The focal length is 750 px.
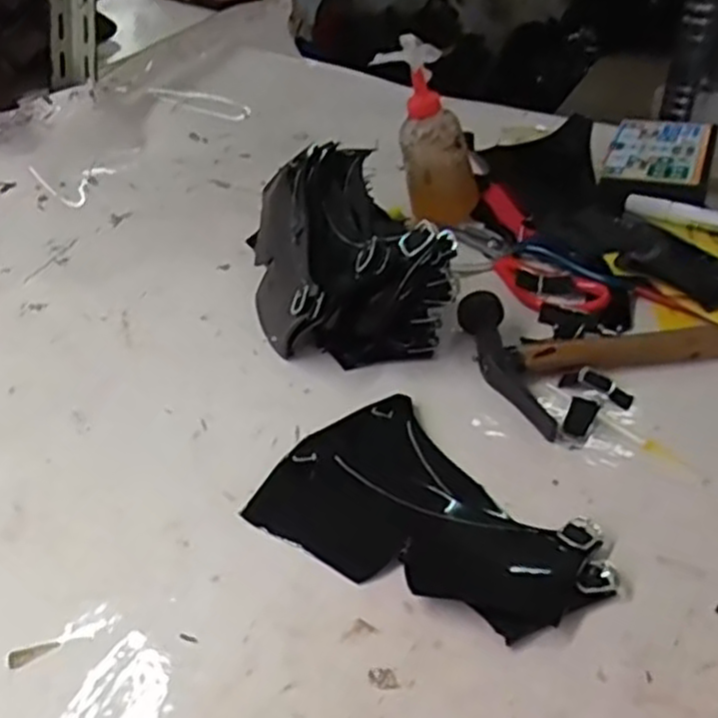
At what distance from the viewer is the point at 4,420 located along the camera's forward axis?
51.4 cm

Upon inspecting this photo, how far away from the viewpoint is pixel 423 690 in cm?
36.3

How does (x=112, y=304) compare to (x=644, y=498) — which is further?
(x=112, y=304)

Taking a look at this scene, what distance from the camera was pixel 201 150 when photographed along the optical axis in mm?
850

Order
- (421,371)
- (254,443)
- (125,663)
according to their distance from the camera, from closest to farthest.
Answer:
(125,663)
(254,443)
(421,371)

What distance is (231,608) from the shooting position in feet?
1.305

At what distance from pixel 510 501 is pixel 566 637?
0.092 meters

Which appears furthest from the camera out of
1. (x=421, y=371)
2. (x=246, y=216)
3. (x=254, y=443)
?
(x=246, y=216)

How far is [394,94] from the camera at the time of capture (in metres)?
0.927

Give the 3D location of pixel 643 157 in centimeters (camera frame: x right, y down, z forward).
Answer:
(27.8, -19.7, 73.3)

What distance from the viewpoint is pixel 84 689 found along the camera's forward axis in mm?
364

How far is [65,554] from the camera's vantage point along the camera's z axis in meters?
0.426

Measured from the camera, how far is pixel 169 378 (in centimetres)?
54.5

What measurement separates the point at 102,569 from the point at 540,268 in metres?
0.419

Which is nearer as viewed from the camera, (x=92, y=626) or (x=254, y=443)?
(x=92, y=626)

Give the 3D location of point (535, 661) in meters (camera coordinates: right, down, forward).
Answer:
(0.088, 0.150, 0.371)

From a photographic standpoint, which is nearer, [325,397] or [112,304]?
[325,397]

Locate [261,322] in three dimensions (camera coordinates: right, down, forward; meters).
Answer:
(-0.077, -0.029, 0.584)

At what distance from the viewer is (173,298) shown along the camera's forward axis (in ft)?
2.075

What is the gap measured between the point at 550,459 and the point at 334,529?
14.7cm

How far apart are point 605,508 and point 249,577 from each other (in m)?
0.213

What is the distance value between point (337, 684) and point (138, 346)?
31.8 centimetres

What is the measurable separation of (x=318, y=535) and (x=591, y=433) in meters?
0.194
